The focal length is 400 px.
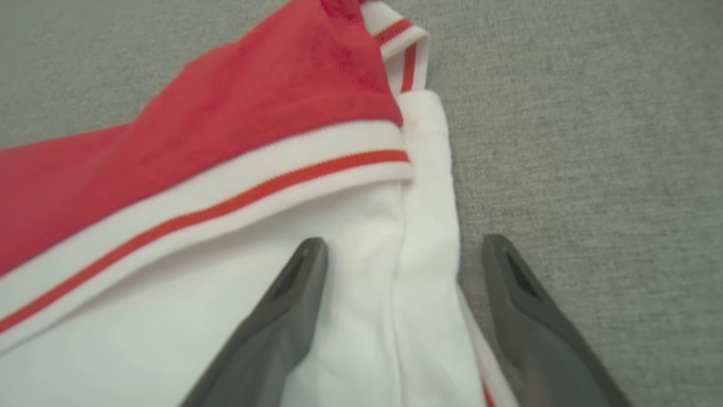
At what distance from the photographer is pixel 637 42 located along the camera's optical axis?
0.120 m

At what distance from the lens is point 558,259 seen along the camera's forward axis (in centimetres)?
9.3

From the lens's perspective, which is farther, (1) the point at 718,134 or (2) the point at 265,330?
(1) the point at 718,134

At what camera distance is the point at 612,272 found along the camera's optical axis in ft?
0.291

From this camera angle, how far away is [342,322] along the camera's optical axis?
9.3 cm

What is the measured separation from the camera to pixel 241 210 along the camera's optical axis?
10.2 cm

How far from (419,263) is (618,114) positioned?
0.072 m

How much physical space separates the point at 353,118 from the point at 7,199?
5.23 inches

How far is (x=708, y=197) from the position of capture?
0.091 meters

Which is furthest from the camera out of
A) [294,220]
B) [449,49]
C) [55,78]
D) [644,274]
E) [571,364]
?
[55,78]

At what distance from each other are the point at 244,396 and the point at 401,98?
0.091 meters

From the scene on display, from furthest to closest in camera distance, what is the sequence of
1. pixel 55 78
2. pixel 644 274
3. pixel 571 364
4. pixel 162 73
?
pixel 55 78 → pixel 162 73 → pixel 644 274 → pixel 571 364

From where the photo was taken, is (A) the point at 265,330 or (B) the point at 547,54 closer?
(A) the point at 265,330

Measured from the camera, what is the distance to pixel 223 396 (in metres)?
0.065

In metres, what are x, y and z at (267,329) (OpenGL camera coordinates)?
(-0.018, -0.024, -0.077)

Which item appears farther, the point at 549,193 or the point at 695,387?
the point at 549,193

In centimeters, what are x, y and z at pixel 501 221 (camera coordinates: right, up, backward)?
(3.7, -0.5, -10.1)

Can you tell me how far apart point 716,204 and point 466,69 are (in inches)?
3.17

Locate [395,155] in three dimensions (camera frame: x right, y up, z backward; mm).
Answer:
(9, 13, -105)

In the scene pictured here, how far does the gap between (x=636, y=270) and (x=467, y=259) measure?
3.9 cm

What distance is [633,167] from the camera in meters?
0.100

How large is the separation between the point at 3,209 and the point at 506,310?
0.552ft

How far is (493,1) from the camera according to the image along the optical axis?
0.146 metres
